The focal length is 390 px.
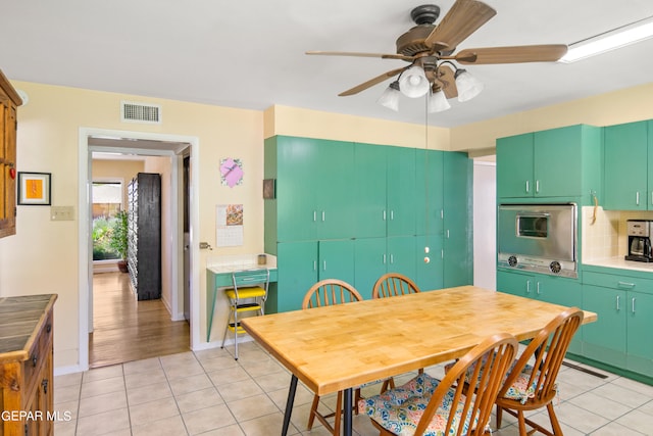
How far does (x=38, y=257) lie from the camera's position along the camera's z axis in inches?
128

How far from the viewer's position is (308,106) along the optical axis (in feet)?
13.2

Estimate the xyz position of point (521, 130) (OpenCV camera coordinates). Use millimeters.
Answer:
(2165, -972, 4312)

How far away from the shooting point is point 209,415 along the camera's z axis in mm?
2631

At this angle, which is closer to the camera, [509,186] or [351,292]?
[351,292]

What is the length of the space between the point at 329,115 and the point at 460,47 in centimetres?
192

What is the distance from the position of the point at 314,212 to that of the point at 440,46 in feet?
8.10

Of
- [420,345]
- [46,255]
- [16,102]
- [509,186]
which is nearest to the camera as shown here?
[420,345]

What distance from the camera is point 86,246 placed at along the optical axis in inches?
134

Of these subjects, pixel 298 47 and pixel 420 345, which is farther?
pixel 298 47

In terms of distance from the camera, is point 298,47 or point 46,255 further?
point 46,255

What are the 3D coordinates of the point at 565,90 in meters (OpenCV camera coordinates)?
(2.15, -1.15, 3.50)

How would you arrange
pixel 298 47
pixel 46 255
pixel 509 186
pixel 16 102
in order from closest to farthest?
pixel 16 102, pixel 298 47, pixel 46 255, pixel 509 186

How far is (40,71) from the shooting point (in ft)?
9.73

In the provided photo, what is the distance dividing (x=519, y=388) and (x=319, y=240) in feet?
7.99

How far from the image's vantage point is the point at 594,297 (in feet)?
11.1

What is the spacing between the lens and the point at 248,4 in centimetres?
201

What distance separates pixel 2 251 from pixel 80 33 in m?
1.93

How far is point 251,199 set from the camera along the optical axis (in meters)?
4.14

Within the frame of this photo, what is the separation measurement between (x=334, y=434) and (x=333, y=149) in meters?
2.81

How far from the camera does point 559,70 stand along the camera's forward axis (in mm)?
2998

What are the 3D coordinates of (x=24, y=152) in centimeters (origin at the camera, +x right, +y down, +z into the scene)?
(-246, -53, 318)

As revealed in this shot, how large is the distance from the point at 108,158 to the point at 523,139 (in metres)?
8.03
